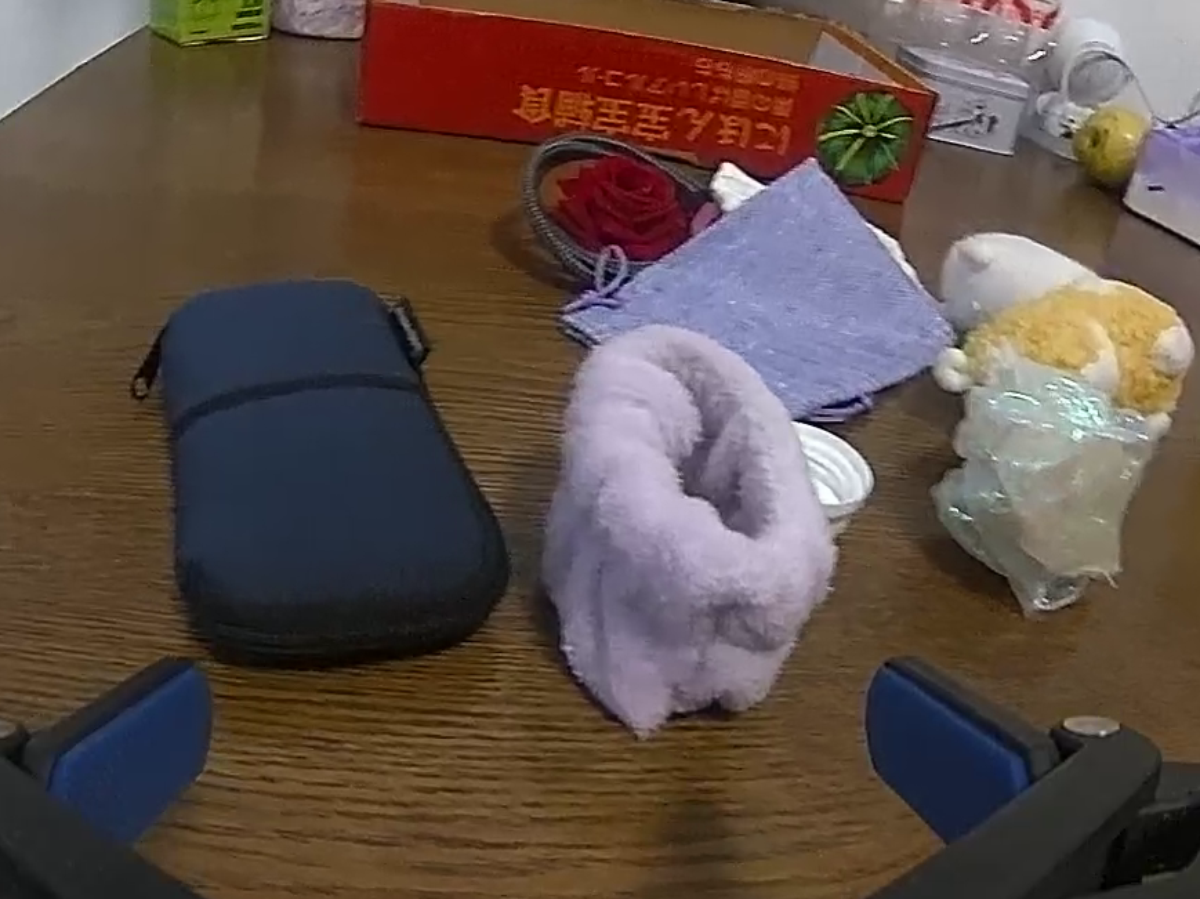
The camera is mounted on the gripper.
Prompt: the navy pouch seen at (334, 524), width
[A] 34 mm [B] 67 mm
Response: [B] 67 mm

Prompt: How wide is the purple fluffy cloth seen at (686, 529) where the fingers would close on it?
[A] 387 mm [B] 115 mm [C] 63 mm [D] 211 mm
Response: [C] 63 mm

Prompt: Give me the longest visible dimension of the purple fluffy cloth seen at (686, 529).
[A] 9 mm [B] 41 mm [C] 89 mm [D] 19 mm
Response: [C] 89 mm

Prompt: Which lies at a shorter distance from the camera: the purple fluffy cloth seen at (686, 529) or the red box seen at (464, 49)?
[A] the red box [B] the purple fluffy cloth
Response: [B] the purple fluffy cloth

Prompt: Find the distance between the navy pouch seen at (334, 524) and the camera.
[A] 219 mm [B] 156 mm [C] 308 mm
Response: [A] 219 mm

